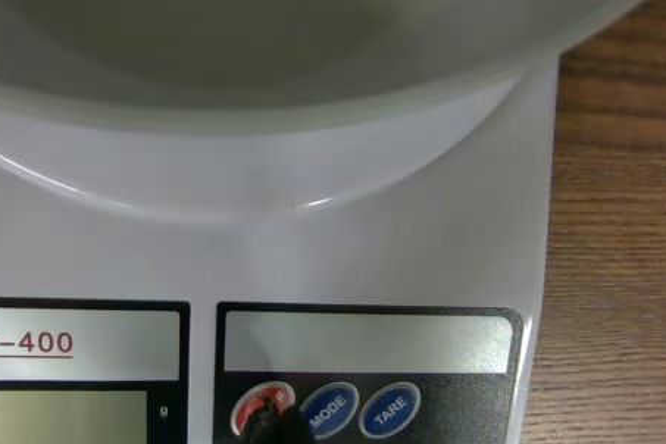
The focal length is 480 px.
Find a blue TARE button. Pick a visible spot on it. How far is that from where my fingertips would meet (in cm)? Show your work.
Where the fingertips would meet: pixel (281, 434), depth ≈ 9.5 cm
Blue TARE button: pixel (391, 409), depth ≈ 10.8 cm
Ahead = object depth − fingertip depth = 10.8 − 9.5 = 1.3 cm
Right of the fingertips ≈ 2.5 cm
Down from the fingertips ≈ -0.1 cm
Straight-line distance = √(ahead² + right² + down²) = √(1.3² + 2.5² + (-0.1)²) = 2.8 cm
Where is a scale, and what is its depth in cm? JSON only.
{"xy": [65, 325], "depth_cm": 9.5}
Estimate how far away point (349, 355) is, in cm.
10.4
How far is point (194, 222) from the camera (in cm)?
9.5
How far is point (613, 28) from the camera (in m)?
0.130
